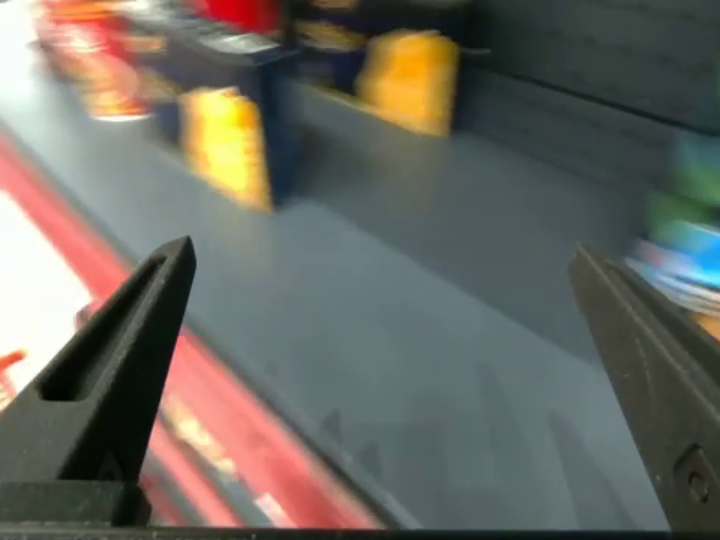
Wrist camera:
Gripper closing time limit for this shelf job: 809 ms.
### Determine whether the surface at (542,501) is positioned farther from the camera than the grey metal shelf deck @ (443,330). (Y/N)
N

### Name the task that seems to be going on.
Picking or stocking items on a store shelf

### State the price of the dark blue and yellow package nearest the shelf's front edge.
The photo is too blurred to show any price for that package, so I can't tell.

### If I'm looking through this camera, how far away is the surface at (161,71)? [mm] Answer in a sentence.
Measured from the camera, the surface at (161,71) is 353 millimeters away.

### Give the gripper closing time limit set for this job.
809 ms

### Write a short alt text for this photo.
A blurry view between two dark gripper fingers of a grey shelf with dark blue and yellow packages on it.

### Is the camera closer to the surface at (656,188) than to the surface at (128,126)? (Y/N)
Y

